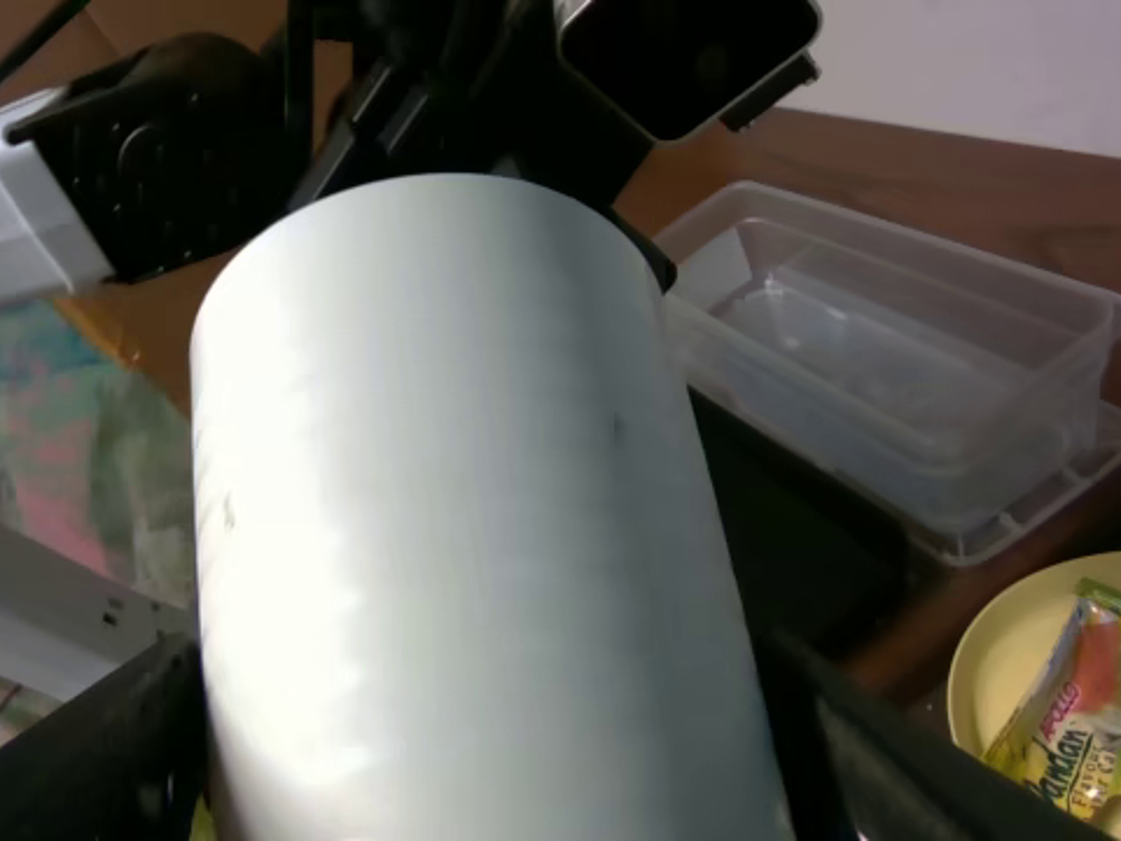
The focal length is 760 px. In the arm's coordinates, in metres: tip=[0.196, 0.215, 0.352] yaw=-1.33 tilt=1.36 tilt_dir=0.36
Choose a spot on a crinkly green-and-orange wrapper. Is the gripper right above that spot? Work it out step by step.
Crinkly green-and-orange wrapper: pixel (1084, 737)
Spot straight below the gripper: (456, 695)
Error right in the picture ≈ 0.131 m
Error up in the picture ≈ 0.125 m (measured parallel to the ground, though from here the point appears below the landing spot)
Picture right, in the arm's axes = (cos(yaw), sin(yaw)) = (cos(-1.33), sin(-1.33)) = (0.238, -0.971)
Picture up, in the arm's axes = (-sin(yaw), cos(yaw)) = (0.971, 0.238)
Move = error right * picture right + error up * picture up = 0.131 * (0.238, -0.971) + 0.125 * (0.971, 0.238) = (0.153, -0.097) m
Target = tip + move = (0.196, 0.215) + (0.153, -0.097) = (0.349, 0.118) m
Length of the move = sqrt(0.153^2 + (-0.097)^2) = 0.181 m
Lined up (within 0.02 m)? 0.181 >= 0.02, so no
